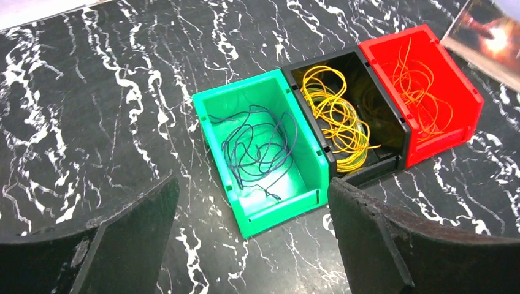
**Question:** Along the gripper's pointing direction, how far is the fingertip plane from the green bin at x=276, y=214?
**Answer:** 6.2 centimetres

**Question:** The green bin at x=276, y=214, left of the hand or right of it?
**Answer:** Right

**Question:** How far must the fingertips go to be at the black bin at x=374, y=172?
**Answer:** 25.6 centimetres

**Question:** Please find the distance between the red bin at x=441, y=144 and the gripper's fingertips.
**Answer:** 34.7 centimetres

